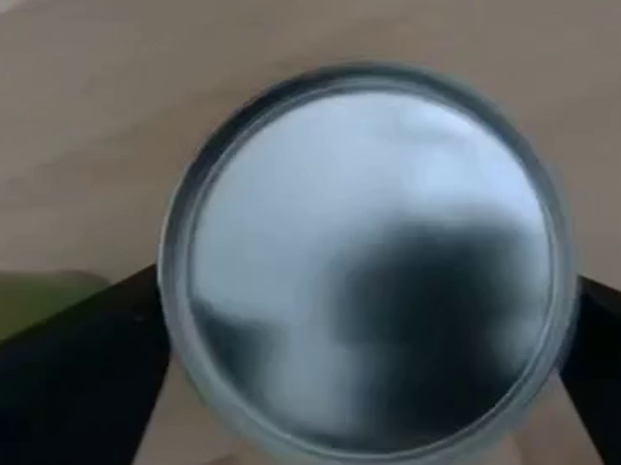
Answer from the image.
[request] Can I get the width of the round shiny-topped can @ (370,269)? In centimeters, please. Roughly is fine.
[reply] 7 cm.
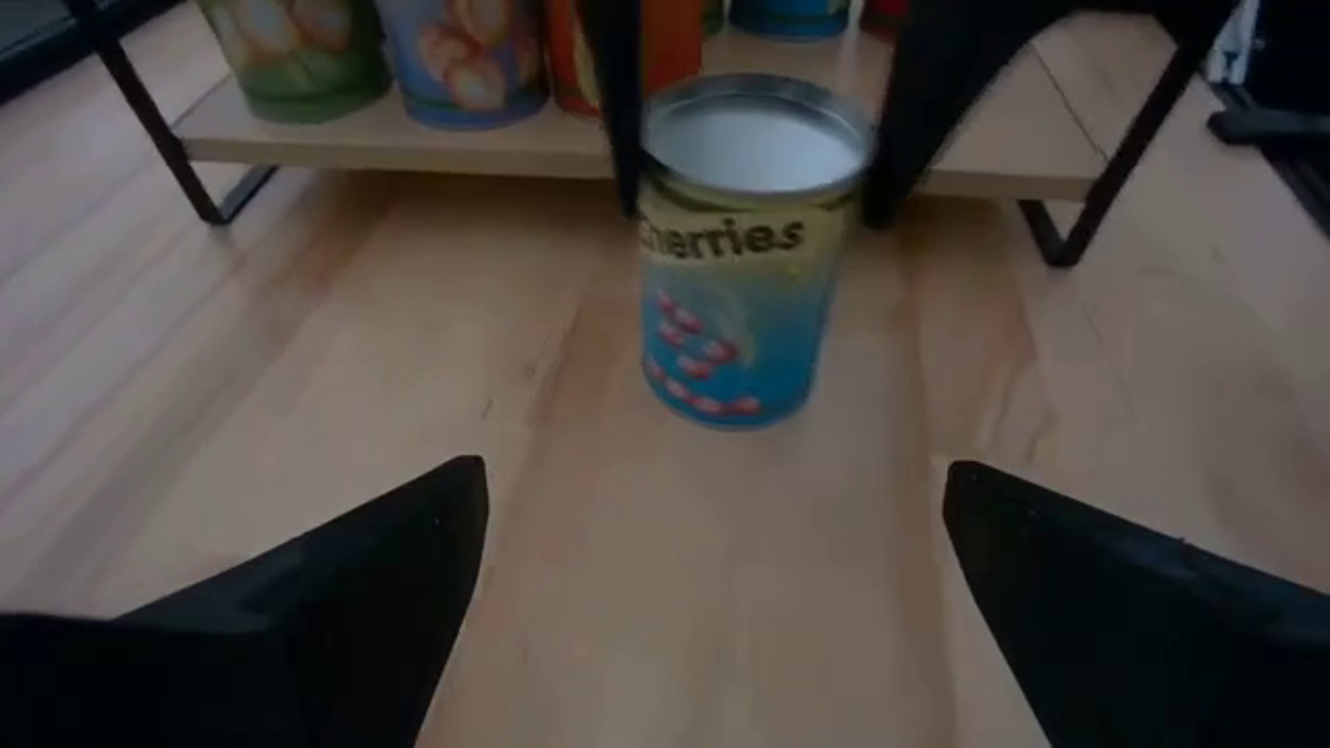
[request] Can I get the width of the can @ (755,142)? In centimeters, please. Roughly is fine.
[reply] 6 cm.
